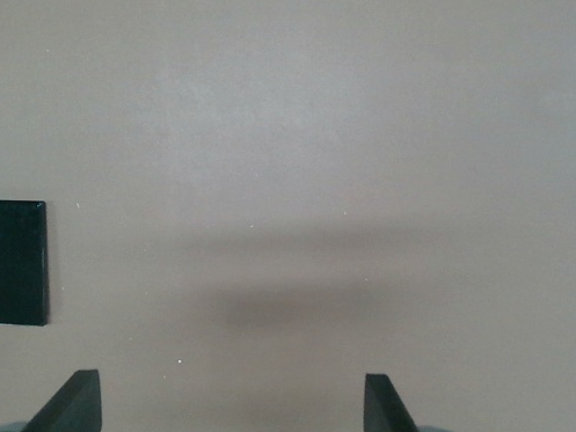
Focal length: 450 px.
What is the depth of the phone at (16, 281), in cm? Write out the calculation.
Real span ≈ 15.6 cm
Opposite edges: (15, 201), (18, 325)
Span in pixels = sqrt((18 - 15)^2 + (325 - 201)^2) = 124 px
Depth = focal length * real span / span in pixels = 450 * 15.6 / 124 = 56.6 cm
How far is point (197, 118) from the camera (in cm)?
53.3
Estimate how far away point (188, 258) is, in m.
0.554
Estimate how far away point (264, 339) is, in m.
0.566
